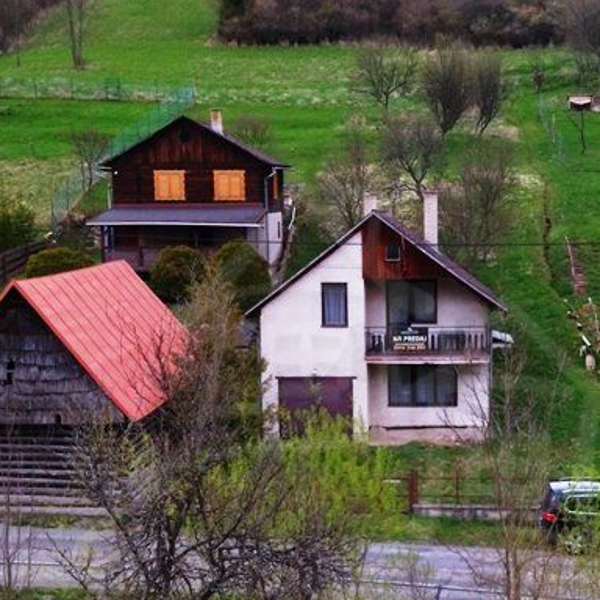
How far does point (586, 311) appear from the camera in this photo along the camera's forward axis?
39.2 m

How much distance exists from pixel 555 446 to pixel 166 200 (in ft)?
72.7

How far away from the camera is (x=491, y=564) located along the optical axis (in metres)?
23.3

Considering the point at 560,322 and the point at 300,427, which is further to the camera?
the point at 560,322

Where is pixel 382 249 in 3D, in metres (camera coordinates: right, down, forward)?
(2.10, -1.29, 33.05)

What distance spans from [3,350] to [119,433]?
3392 millimetres

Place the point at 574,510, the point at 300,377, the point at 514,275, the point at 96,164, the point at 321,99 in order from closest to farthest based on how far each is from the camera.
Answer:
the point at 574,510 → the point at 300,377 → the point at 514,275 → the point at 96,164 → the point at 321,99

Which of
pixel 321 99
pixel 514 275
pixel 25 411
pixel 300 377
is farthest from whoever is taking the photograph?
pixel 321 99

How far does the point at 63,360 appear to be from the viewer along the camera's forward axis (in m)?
27.5

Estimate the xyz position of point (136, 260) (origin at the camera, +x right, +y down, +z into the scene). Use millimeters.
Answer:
(-5702, -1379, 45665)

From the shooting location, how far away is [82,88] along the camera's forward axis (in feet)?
243

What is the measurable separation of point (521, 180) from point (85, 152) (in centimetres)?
1830

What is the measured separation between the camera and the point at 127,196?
157ft

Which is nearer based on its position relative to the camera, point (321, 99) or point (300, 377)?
point (300, 377)

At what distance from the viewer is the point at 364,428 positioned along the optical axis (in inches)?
1197

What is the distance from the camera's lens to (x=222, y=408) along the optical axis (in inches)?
839

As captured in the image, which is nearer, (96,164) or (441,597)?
(441,597)

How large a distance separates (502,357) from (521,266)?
8706 mm

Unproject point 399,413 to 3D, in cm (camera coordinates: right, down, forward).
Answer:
(258, 294, 3334)

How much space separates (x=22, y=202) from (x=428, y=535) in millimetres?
32054

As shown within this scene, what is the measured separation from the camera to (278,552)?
14197 mm

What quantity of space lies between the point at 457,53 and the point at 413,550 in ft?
129

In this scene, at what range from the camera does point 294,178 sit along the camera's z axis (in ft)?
184
